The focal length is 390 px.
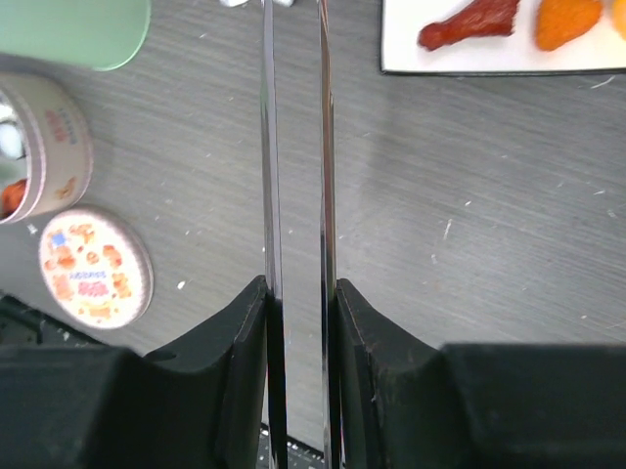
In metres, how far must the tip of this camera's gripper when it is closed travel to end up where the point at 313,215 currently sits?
0.184

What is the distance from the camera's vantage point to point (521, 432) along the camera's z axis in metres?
0.031

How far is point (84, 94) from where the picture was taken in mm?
357

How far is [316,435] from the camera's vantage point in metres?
0.395

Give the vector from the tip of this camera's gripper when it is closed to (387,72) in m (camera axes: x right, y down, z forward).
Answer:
(0.057, -0.131, 0.111)

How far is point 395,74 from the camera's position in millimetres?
262

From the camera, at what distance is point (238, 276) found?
36.7 cm

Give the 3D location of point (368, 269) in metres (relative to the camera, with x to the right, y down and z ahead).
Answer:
(0.052, 0.026, 0.330)

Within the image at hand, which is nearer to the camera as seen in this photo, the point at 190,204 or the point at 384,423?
the point at 384,423

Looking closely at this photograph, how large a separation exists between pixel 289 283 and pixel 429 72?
20.7cm

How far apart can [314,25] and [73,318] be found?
1.334 feet

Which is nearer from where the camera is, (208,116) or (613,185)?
(613,185)

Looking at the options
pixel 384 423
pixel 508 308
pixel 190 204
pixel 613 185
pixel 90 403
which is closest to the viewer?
pixel 90 403

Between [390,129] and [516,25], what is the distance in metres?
0.101

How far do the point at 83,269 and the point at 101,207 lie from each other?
0.069 metres

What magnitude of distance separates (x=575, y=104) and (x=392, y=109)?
0.122 metres

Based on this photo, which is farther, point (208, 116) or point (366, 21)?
point (208, 116)

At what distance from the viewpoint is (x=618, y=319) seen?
0.943ft

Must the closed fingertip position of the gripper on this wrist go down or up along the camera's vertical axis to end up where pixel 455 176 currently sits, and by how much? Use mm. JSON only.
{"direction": "up", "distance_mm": 65}

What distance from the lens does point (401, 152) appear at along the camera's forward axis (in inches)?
11.67

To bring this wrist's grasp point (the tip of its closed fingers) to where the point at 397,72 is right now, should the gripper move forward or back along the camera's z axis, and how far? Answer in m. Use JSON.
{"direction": "forward", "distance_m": 0.110}

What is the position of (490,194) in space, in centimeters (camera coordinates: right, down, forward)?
(13.7, -3.3, 28.7)

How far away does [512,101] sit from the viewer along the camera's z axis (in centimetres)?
26.7

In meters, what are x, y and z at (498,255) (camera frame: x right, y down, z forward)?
(0.149, 0.013, 0.298)

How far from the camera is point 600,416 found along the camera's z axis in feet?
0.103

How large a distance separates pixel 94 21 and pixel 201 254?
20.5 cm

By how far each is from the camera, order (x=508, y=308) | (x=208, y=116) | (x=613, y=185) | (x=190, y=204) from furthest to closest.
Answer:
(x=190, y=204) > (x=208, y=116) > (x=508, y=308) > (x=613, y=185)
